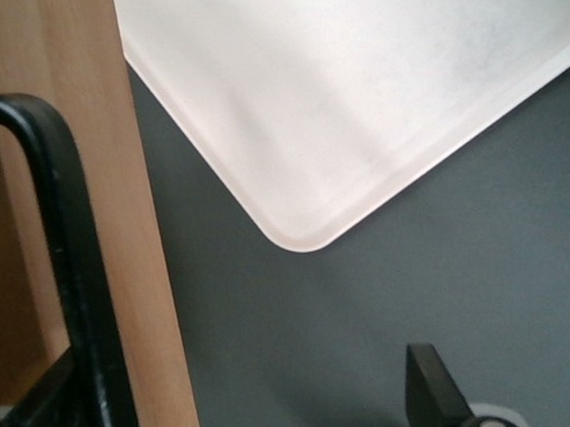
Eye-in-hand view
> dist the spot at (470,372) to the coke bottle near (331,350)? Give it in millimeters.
The camera can't see the coke bottle from here.
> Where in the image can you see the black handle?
(65,242)
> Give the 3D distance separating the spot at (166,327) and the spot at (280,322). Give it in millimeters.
193mm
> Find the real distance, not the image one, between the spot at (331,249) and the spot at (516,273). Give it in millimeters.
128mm
